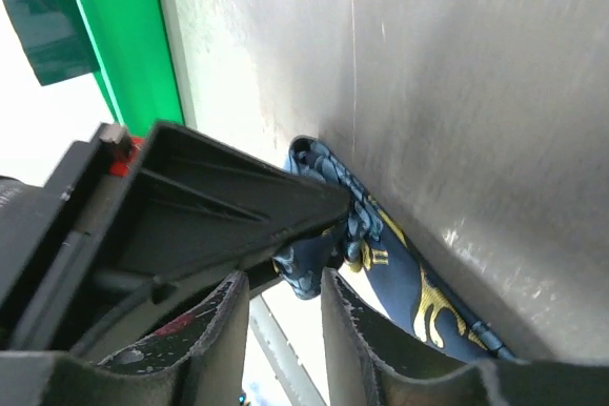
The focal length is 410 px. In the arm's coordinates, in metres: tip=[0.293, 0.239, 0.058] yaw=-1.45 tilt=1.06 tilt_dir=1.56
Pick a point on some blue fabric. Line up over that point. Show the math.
Blue fabric: at (369, 241)
Where the gripper would land: (372, 238)
Error right in the picture ≈ 0.000 m
Error up in the picture ≈ -0.003 m
Picture right, in the arm's axes = (cos(yaw), sin(yaw)) = (cos(-1.45), sin(-1.45)) = (0.121, -0.993)
Picture up, in the arm's axes = (-sin(yaw), cos(yaw)) = (0.993, 0.121)
Move = error right × picture right + error up × picture up = 0.000 × (0.121, -0.993) + (-0.003) × (0.993, 0.121) = (-0.003, 0.000) m
New position = tip + move = (0.293, 0.239) + (-0.003, 0.000) = (0.290, 0.239) m
Length of the move = √((-0.003)² + 0.000²) = 0.003 m
Already lined up (within 0.02 m)? 0.003 < 0.02, so yes
